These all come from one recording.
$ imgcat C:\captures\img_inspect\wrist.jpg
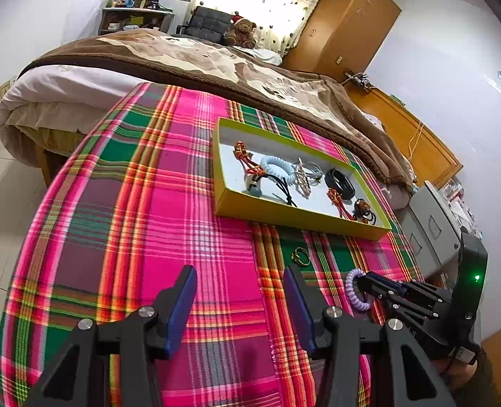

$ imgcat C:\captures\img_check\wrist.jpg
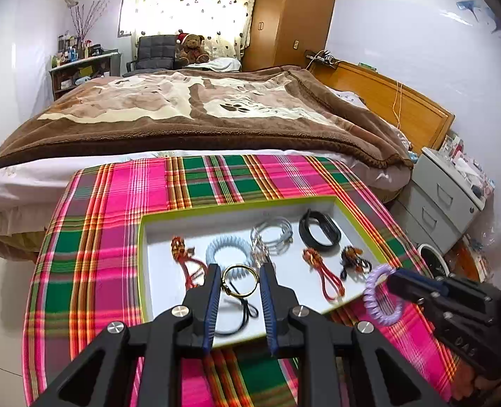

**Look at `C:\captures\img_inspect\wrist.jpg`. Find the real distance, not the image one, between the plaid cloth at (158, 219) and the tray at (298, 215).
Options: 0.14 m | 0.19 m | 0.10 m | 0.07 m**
0.14 m

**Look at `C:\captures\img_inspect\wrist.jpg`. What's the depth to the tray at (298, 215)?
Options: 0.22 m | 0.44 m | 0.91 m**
0.22 m

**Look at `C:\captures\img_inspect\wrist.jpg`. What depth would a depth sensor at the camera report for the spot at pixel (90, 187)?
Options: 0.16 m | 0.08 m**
0.16 m

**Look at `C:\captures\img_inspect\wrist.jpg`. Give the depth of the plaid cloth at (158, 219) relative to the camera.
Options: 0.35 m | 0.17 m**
0.17 m

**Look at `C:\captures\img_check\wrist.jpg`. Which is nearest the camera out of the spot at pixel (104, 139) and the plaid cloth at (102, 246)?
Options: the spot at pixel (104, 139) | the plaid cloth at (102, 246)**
the plaid cloth at (102, 246)

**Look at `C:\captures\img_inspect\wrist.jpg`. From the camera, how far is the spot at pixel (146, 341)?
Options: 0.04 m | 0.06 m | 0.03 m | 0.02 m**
0.06 m

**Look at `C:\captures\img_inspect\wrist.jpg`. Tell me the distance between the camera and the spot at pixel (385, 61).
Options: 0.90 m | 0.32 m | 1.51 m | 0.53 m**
1.51 m

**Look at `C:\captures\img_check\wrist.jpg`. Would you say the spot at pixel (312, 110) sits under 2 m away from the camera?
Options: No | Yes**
Yes

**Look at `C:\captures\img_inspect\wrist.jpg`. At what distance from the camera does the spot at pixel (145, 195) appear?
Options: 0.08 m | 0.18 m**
0.18 m

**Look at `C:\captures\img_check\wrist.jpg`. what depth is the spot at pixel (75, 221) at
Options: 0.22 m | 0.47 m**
0.22 m

